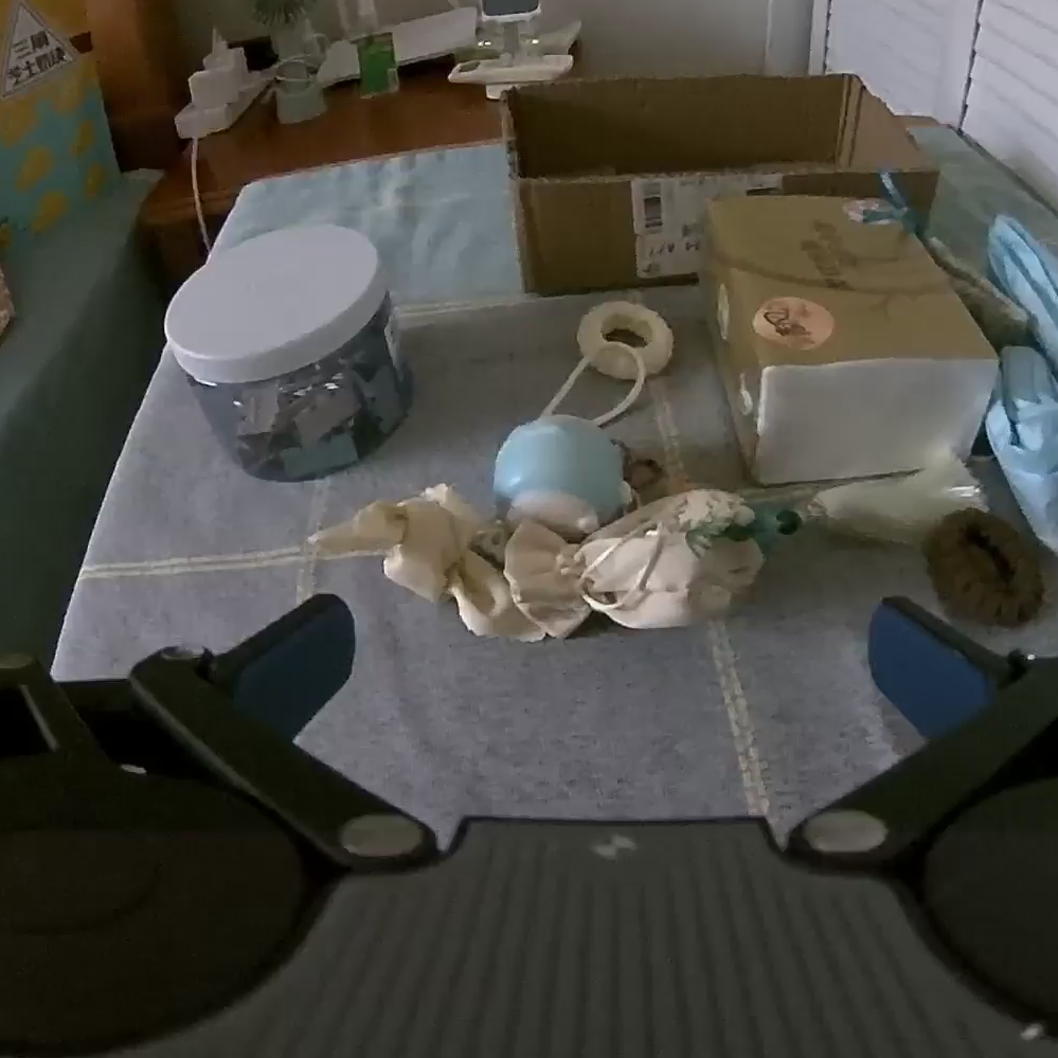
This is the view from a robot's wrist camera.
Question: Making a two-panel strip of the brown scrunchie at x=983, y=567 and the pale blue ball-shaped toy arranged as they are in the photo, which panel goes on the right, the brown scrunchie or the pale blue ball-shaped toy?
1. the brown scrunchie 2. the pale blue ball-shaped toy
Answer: 1

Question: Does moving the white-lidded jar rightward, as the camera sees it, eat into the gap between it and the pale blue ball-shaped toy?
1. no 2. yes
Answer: 2

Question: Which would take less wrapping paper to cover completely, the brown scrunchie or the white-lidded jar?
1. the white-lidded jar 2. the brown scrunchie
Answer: 2

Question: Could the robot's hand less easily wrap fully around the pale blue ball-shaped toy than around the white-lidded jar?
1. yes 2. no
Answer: 2

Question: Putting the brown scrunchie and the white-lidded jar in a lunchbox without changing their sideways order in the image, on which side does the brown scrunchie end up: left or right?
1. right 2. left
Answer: 1

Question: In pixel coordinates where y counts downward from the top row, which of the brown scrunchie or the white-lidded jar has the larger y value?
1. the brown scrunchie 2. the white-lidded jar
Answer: 1

